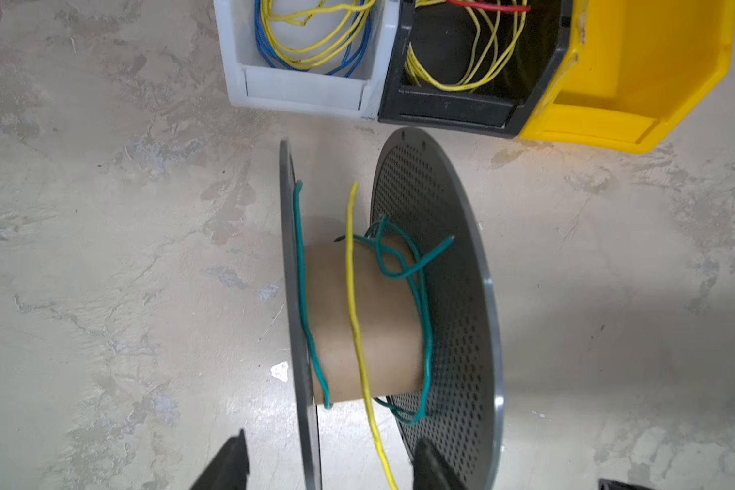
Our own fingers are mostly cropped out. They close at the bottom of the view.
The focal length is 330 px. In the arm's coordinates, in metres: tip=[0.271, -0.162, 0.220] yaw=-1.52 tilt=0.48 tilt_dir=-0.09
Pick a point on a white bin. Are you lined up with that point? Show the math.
White bin: at (266, 87)
Where the gripper would land: (310, 333)
Gap right in the image ≈ -0.035 m
Gap up in the image ≈ 0.187 m
Image right, in the arm's axes = (cos(yaw), sin(yaw)) = (cos(-1.52), sin(-1.52)) = (0.051, -0.999)
Image up, in the arm's axes = (-sin(yaw), cos(yaw)) = (0.999, 0.051)
Move = gap right * image right + gap up * image up = -0.035 * (0.051, -0.999) + 0.187 * (0.999, 0.051) = (0.185, 0.045) m
New position = tip + move = (0.271, -0.162) + (0.185, 0.045) = (0.456, -0.117) m
Length of the move = sqrt(0.185^2 + 0.045^2) = 0.190 m
Lined up (within 0.02 m)? 0.190 >= 0.02, so no
